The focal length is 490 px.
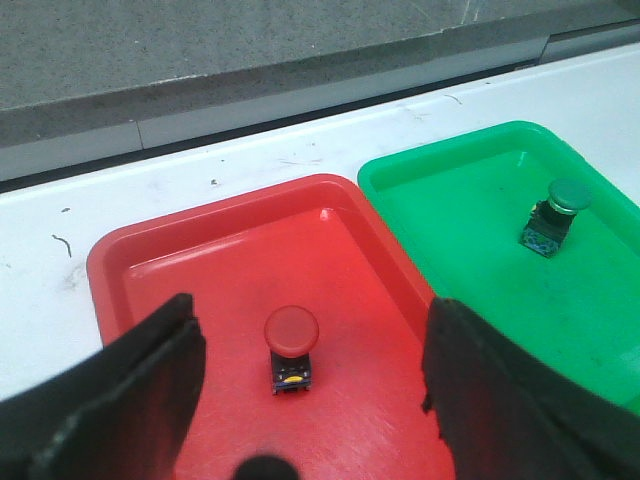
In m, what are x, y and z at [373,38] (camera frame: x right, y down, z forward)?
(0.062, -0.211, 0.579)

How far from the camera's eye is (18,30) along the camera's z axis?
52.7 cm

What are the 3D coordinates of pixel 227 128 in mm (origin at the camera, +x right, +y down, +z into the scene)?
(-111, -106, 584)

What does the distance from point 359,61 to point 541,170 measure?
25.2 centimetres

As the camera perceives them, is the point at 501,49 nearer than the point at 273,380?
No

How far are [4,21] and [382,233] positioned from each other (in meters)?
0.469

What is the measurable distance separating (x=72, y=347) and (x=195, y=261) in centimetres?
12.2

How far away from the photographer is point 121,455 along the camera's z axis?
0.076 metres

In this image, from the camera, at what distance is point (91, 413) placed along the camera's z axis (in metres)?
0.067

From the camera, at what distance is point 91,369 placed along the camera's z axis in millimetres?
77

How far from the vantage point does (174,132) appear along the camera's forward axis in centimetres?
55.4

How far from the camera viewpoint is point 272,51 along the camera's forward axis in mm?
543

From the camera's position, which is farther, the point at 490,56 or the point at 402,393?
the point at 490,56

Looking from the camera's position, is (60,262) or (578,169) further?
(578,169)

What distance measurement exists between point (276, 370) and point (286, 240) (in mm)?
158

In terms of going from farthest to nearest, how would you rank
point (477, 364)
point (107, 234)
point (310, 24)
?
point (310, 24), point (107, 234), point (477, 364)

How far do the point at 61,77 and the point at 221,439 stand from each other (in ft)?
1.202

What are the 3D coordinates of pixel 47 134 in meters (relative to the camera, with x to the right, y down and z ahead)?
(-0.263, -0.080, 0.476)

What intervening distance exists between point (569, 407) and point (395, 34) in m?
0.574

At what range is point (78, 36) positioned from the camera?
0.528 m

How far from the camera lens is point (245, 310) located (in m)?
0.432

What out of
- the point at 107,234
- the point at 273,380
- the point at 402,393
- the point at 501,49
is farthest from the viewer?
the point at 501,49

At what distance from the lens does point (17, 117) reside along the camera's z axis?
45.0 cm
